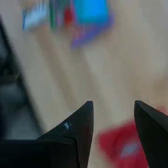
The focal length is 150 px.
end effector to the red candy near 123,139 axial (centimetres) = 7
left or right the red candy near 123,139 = right
